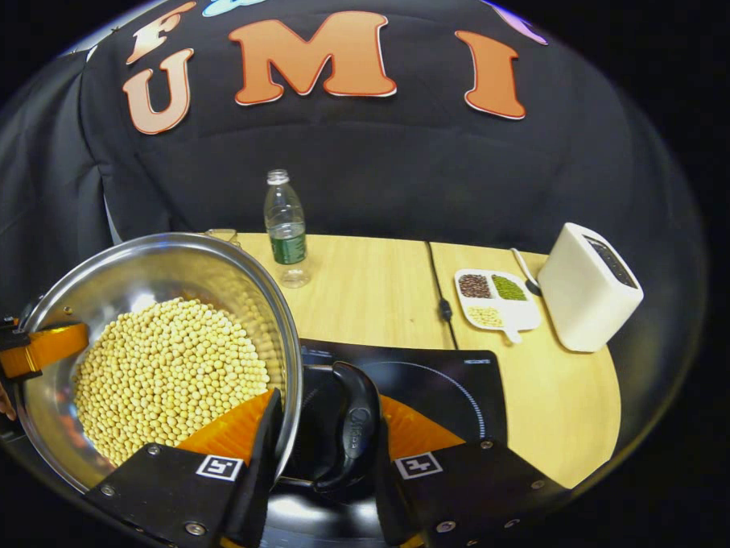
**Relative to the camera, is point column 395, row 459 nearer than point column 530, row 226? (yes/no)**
Yes.

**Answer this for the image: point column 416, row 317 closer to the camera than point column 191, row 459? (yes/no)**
No.

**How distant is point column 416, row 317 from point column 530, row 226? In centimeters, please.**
47.7 cm.

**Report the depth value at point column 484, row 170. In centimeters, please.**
53.9 cm.

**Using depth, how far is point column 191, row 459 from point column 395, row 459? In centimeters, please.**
7.1 cm.

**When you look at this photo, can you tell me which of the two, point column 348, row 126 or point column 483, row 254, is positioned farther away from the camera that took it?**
Point column 483, row 254.

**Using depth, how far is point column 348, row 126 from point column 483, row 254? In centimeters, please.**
43.2 cm.

